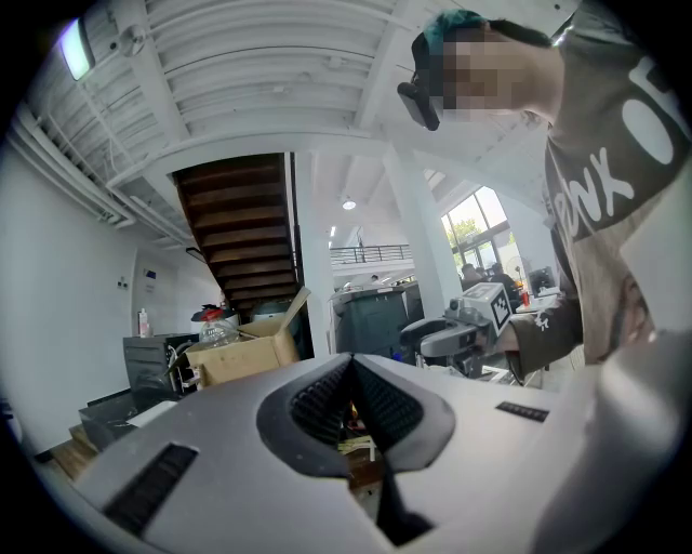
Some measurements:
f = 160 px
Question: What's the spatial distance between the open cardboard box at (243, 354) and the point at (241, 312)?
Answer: 266.9 centimetres.

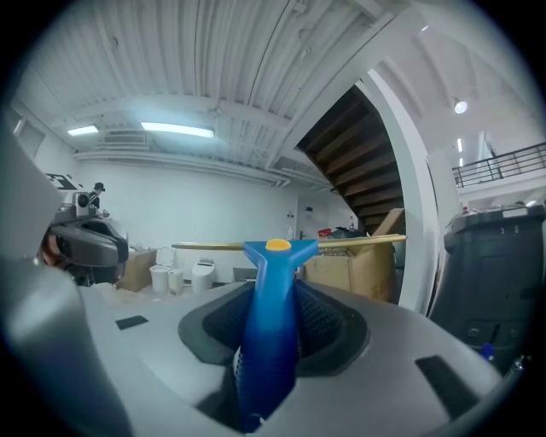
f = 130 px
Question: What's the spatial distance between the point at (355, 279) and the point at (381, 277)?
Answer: 26.0 centimetres.

